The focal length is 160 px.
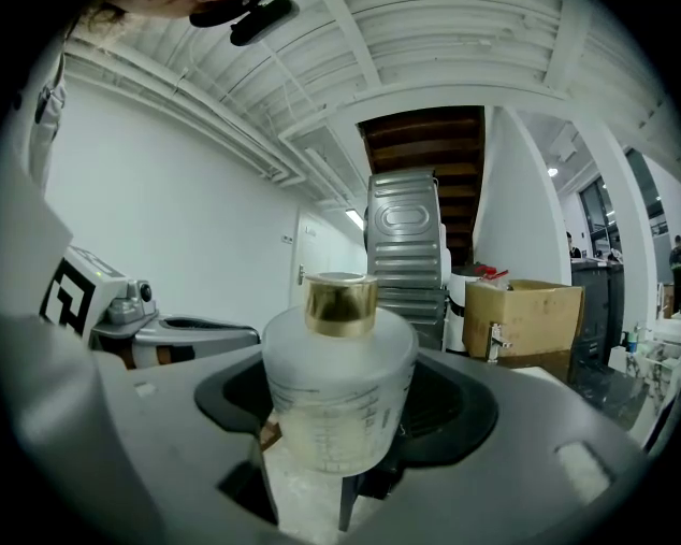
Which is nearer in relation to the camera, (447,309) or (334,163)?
(447,309)

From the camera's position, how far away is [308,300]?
8.1 cm

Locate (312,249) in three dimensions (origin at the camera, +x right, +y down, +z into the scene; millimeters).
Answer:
(-495, -391, 2775)

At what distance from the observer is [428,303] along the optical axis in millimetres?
875

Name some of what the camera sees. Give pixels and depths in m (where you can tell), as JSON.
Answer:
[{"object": "bottle", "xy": [339, 395]}, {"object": "gold cap", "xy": [342, 303], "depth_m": 0.072}]

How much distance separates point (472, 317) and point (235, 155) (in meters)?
2.652

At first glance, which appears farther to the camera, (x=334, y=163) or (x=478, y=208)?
(x=334, y=163)

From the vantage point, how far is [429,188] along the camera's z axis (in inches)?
35.47

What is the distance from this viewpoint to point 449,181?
1478 mm

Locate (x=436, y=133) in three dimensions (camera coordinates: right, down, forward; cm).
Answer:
(94.0, -135.3, 114.4)

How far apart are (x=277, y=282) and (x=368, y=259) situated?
5.074ft

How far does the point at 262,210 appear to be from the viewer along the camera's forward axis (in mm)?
1863

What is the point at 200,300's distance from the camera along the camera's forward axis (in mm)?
1278

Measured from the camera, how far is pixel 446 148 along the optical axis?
1.176m

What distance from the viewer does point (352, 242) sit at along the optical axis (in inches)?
167.38

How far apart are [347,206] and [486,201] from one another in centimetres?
211.0

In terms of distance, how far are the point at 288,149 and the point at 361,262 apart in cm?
364.9

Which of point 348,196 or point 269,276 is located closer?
point 269,276
